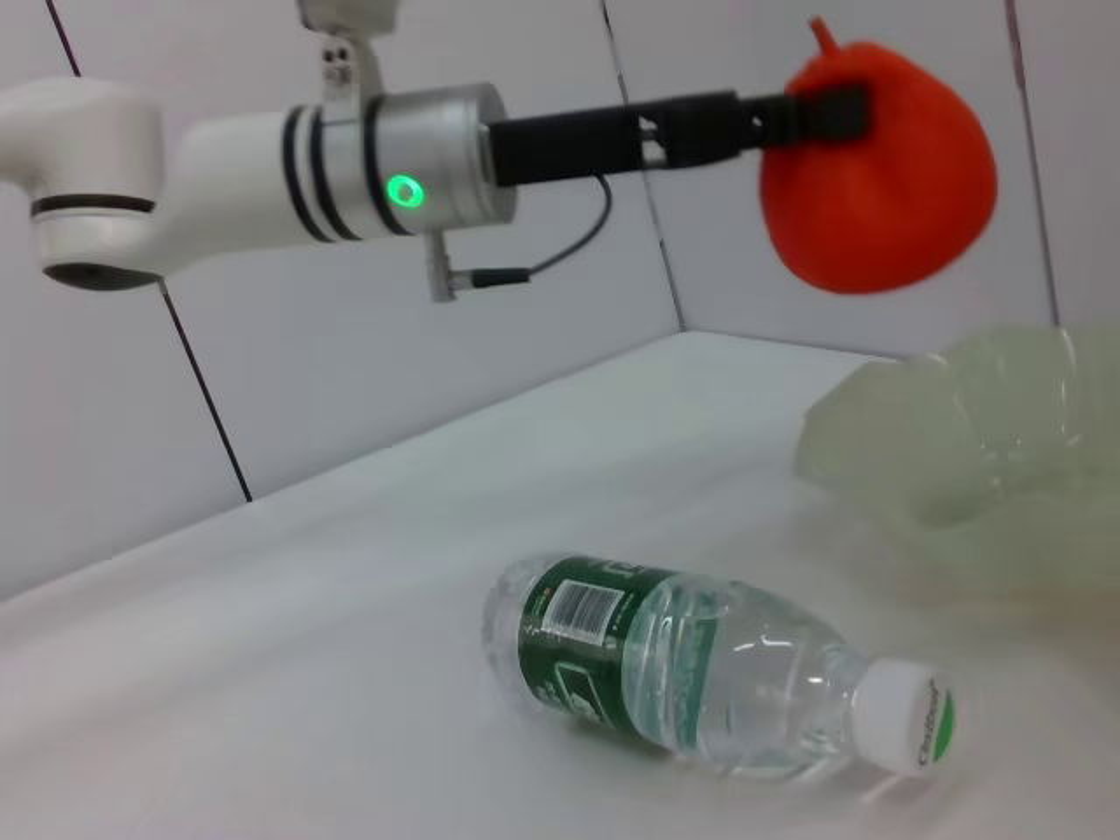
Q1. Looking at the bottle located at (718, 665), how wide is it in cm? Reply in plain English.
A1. For the bottle located at (718, 665), the width is 6 centimetres.

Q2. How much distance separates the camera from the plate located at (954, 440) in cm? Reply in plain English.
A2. In camera coordinates, the plate located at (954, 440) has a depth of 51 centimetres.

